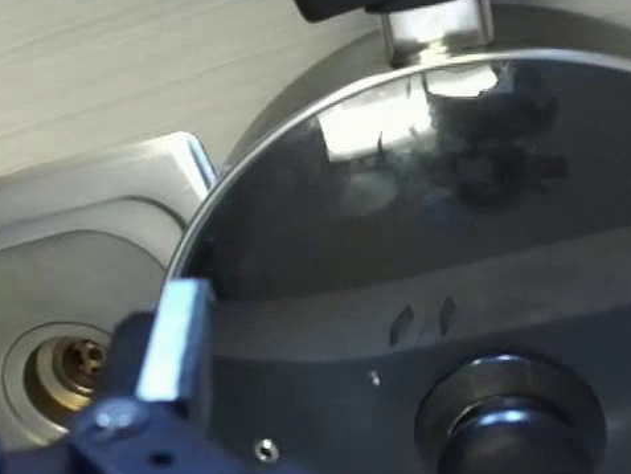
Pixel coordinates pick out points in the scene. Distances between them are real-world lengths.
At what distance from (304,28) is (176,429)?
310 mm

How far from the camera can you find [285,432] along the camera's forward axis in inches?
13.59

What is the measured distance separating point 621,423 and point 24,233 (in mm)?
282

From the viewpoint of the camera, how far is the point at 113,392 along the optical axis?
132 mm

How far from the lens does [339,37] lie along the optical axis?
404 millimetres

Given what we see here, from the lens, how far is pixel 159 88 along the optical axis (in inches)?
16.66

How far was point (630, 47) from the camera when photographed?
1.050 feet

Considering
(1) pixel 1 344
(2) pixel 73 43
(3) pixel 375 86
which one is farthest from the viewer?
(1) pixel 1 344

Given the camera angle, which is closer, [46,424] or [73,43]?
[73,43]

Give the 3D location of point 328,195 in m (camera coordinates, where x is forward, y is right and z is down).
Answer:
(0.315, 0.004, -0.014)

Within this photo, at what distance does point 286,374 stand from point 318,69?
0.393 feet

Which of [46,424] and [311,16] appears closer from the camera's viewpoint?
[311,16]

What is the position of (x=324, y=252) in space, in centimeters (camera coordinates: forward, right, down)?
(32.2, 0.3, 0.5)

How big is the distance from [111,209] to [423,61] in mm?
206

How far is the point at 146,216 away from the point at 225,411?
134mm

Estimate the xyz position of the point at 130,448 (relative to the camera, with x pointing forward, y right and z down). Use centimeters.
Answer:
(11.1, -2.1, 2.4)

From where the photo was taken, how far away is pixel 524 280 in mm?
320

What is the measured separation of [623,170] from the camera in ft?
1.005

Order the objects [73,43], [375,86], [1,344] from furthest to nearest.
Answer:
1. [1,344]
2. [73,43]
3. [375,86]

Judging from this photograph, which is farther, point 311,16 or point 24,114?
point 24,114

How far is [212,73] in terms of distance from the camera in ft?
1.369

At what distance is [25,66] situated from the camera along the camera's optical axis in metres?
0.426

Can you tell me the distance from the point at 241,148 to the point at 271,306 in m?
0.055
